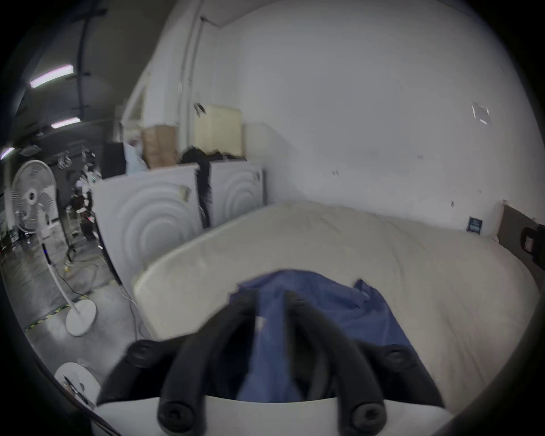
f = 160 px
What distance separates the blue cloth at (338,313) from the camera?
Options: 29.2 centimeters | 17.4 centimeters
29.2 centimeters
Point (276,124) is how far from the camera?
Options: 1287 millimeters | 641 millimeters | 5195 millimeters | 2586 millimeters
1287 millimeters
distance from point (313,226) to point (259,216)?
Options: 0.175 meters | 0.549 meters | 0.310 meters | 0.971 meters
0.310 meters
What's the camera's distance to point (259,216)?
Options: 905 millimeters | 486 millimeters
905 millimeters
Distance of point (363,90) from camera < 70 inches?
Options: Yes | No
Yes
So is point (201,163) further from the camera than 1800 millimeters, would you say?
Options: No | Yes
No
